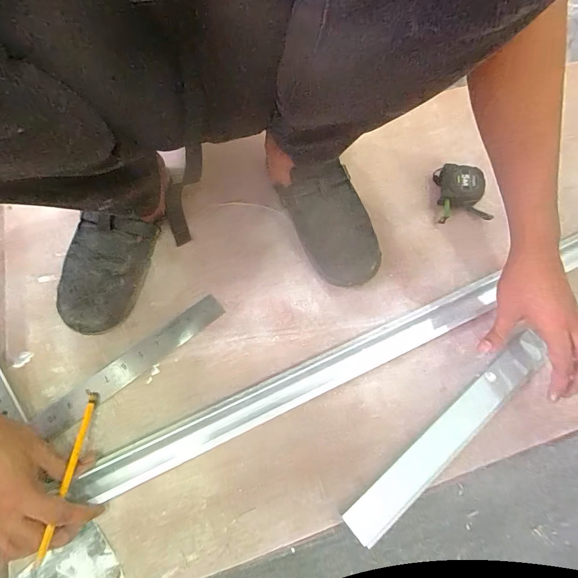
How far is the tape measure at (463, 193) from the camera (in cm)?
55.2
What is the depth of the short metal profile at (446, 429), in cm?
42.3
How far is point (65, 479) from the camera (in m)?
0.373
